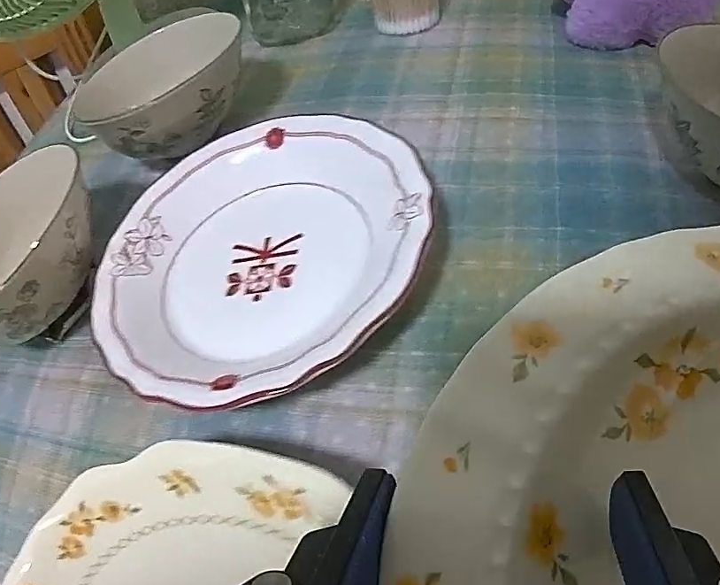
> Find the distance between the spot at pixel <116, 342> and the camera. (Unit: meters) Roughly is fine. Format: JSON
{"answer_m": 0.23}
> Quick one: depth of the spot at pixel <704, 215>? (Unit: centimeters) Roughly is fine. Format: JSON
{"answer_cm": 24}
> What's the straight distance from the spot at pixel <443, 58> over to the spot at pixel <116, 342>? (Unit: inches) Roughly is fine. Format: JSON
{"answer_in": 11}
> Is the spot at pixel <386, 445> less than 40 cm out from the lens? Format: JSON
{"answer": true}
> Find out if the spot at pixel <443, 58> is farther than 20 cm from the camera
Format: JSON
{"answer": true}
